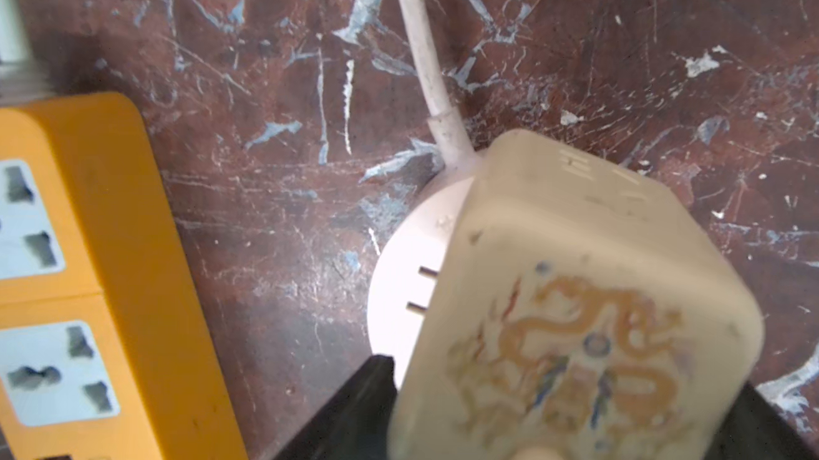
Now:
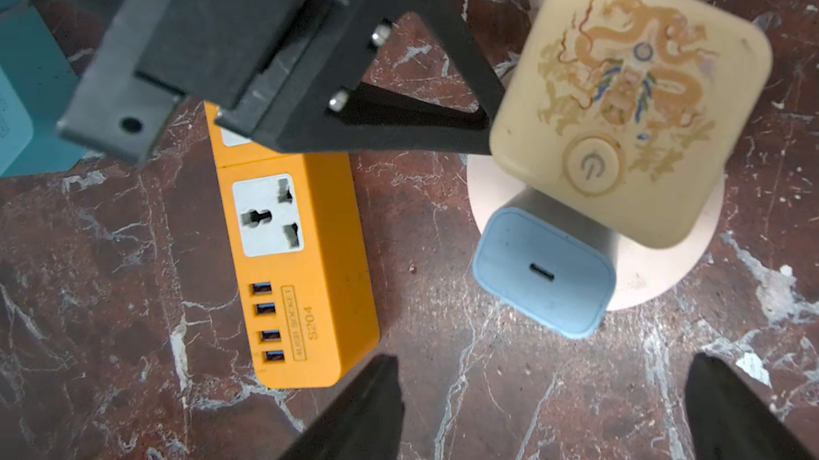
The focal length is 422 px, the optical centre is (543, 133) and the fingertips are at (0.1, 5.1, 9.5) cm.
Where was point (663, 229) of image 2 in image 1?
out of view
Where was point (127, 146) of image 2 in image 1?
out of view
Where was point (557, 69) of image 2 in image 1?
[475, 372]
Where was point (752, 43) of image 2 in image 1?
[741, 326]
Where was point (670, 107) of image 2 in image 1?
[637, 409]
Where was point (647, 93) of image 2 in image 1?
[605, 395]
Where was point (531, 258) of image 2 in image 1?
out of view
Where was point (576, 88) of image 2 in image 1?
[505, 393]
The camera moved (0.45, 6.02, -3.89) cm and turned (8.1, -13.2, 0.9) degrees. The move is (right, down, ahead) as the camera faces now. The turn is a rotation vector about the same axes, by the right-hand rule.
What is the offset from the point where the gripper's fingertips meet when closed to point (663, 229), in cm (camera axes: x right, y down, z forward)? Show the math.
In image 1: out of view, so can't triangulate
Depth ≈ 10.3 cm
Right of the camera = (x − centre x) × depth / focal length = (663 − 543) × 10.3 / 422 = 2.9 cm
Down from the camera = (y − centre y) × depth / focal length = (229 − 133) × 10.3 / 422 = 2.3 cm
From the fingertips = (right, down, depth) − fingertips = (2.9, 2.3, 10.3) − (0.1, 5.1, 9.5) = (2.8, -2.8, 0.8) cm
If I closed now, would that point be between the fingertips? no
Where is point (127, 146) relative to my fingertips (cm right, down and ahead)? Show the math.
In image 1: out of view, so can't triangulate
Depth ≈ 7.7 cm
Right of the camera = (x − centre x) × depth / focal length = (127 − 543) × 7.7 / 422 = -7.6 cm
Down from the camera = (y − centre y) × depth / focal length = (146 − 133) × 7.7 / 422 = 0.2 cm
From the fingertips = (right, down, depth) − fingertips = (-7.6, 0.2, 7.7) − (0.1, 5.1, 9.5) = (-7.7, -4.9, -1.8) cm
If I closed now, would that point be between the fingertips? no
